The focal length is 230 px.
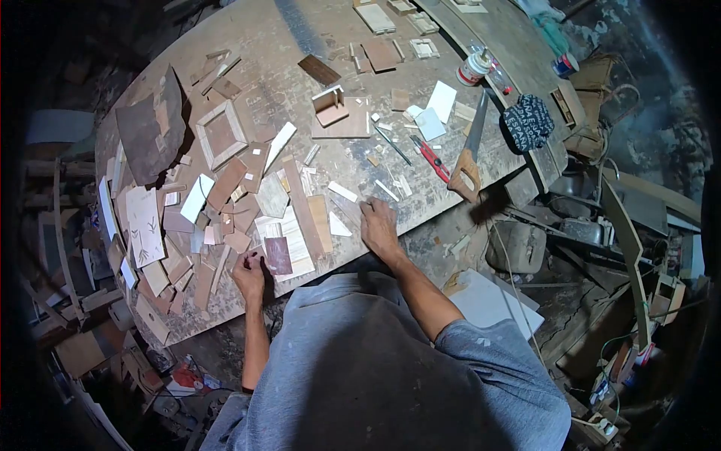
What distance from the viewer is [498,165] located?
26.60 inches

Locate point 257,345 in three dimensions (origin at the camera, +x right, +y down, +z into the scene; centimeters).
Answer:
(-22.6, 24.6, 38.0)

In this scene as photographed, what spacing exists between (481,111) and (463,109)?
0.252 ft

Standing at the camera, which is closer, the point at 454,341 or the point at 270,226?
the point at 454,341

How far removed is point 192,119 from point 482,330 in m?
0.991

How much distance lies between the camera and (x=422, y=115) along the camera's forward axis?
2.037ft

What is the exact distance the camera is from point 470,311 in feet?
3.970

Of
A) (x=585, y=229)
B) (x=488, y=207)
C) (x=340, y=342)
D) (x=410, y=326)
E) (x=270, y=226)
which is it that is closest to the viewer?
(x=340, y=342)

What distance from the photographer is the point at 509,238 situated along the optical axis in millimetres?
1251

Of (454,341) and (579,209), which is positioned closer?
(454,341)

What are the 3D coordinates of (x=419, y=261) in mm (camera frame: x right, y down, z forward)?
(335, 251, 1490)

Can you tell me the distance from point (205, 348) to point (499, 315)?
2.486 metres

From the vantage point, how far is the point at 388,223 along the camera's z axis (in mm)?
549

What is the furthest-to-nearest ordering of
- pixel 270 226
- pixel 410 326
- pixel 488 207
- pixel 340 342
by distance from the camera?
pixel 488 207 > pixel 270 226 > pixel 410 326 > pixel 340 342

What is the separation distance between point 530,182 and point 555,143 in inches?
10.22

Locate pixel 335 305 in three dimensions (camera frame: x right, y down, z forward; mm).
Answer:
(-54, 132, 356)

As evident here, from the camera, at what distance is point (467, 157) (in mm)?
632

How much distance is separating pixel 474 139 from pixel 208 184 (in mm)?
847

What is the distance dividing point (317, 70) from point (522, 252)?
4.419ft

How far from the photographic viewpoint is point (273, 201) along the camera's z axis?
0.578 metres

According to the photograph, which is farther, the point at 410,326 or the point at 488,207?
the point at 488,207

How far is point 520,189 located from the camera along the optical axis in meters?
0.709

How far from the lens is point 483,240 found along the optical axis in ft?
4.856
